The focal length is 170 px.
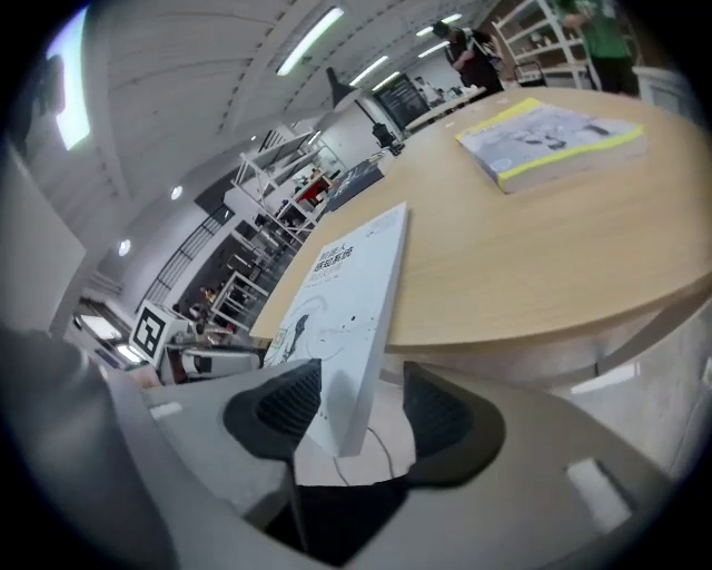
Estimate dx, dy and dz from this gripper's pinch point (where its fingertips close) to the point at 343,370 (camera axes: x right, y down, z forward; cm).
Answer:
(-0.5, 1.6, 1.2)

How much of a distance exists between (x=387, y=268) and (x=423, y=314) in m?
0.062

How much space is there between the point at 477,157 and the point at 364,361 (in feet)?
0.858

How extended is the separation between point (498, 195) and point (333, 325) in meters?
0.203

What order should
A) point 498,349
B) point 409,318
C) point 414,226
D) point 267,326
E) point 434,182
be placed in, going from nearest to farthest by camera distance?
point 498,349
point 409,318
point 414,226
point 434,182
point 267,326

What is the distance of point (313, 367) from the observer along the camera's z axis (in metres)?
0.088

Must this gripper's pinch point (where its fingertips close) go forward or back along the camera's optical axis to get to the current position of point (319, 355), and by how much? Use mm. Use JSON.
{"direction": "forward", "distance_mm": 41}

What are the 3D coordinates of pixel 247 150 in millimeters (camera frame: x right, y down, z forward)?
(-4650, -5343, 5217)

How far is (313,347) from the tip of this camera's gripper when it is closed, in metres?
0.070

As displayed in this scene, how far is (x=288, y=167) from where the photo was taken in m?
2.180

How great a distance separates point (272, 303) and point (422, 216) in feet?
1.352

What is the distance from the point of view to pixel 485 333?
7.6cm

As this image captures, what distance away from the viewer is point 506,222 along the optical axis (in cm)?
10.2

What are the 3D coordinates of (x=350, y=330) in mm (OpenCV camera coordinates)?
(-7, 44, 141)

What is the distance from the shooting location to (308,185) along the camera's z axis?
96.98 inches

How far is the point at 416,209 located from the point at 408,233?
0.157ft

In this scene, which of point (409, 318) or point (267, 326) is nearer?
point (409, 318)

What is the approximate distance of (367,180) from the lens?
46.5 cm

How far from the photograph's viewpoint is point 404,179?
315 mm

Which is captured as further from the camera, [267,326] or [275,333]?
[267,326]

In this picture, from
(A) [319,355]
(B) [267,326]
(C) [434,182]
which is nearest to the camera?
(A) [319,355]

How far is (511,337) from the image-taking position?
0.066m

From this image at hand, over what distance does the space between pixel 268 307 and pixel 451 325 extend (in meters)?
0.447

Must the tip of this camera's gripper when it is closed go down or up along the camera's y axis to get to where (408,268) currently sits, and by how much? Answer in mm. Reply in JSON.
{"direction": "up", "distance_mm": 63}

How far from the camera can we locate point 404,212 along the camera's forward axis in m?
0.205

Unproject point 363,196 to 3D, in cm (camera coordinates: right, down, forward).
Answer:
(1.0, -23.5, 44.9)

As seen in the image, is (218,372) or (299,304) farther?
(299,304)
